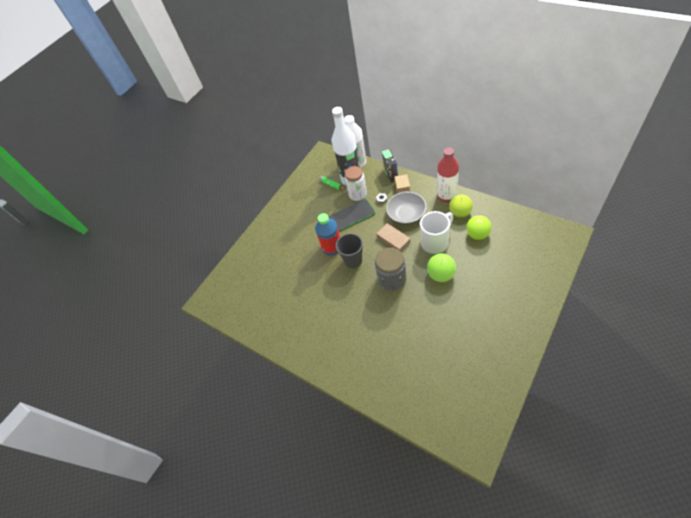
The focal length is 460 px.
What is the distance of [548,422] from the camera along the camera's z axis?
6.417 feet

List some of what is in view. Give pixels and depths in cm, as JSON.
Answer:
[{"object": "phone", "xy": [352, 214], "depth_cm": 154.3}, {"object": "bottle", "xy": [344, 145], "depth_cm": 146.9}, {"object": "bowl", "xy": [406, 207], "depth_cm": 152.9}, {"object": "block", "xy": [402, 184], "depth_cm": 154.2}]

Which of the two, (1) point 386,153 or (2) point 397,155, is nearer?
(1) point 386,153

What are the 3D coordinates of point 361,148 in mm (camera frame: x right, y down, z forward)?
(56, -386, 1603)

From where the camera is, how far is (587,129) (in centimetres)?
152.5

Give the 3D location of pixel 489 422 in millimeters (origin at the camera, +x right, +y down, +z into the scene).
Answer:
(355, 404, 1128)

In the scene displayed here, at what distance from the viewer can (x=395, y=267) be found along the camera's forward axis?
1282 mm

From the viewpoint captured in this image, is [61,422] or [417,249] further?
[61,422]

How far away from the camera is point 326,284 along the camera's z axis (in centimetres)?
141.8

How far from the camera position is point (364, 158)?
1.647 meters

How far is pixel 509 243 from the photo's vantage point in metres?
1.396

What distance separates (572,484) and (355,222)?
1373 mm

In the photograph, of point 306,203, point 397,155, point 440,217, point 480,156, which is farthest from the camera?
point 397,155

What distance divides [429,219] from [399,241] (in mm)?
115

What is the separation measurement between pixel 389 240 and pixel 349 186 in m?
0.236

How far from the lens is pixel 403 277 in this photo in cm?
133.6

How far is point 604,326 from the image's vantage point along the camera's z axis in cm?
214.3

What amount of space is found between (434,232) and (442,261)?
0.171m
